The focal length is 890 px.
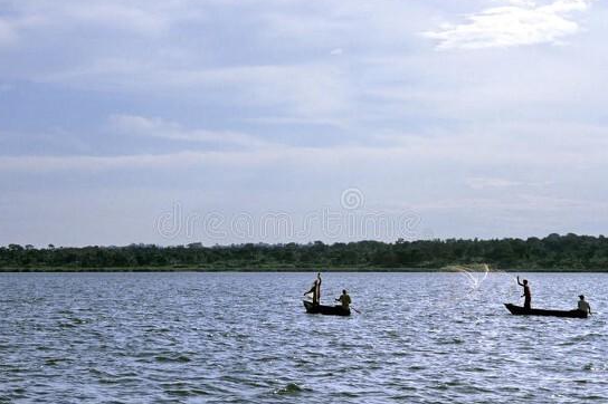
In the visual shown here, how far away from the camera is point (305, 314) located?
243ft

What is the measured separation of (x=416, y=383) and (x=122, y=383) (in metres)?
10.2

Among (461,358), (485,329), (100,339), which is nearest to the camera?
(461,358)

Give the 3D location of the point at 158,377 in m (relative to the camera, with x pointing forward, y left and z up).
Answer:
(32.31, 5.30, -6.40)

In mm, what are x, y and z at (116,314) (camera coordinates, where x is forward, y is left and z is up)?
(75169, 15828, -9501)

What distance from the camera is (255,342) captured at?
46950mm

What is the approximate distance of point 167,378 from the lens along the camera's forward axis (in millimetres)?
31937

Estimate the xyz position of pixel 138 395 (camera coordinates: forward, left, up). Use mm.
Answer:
(28139, 5258, -6145)

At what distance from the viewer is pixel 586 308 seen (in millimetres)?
65680

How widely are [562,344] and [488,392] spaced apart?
762 inches

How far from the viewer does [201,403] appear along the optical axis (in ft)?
87.9

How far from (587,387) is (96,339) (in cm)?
2721

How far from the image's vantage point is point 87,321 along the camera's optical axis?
63744 millimetres

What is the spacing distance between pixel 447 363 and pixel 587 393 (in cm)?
895

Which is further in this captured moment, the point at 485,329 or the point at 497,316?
the point at 497,316

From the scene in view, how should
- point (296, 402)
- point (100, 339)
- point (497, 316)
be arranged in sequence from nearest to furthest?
point (296, 402) → point (100, 339) → point (497, 316)

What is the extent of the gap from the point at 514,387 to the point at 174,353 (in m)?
16.6

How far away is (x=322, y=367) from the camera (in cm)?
3537

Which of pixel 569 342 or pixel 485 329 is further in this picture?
pixel 485 329

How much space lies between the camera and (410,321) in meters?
65.7

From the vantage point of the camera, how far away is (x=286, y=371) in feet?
112

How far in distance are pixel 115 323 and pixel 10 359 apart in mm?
25749
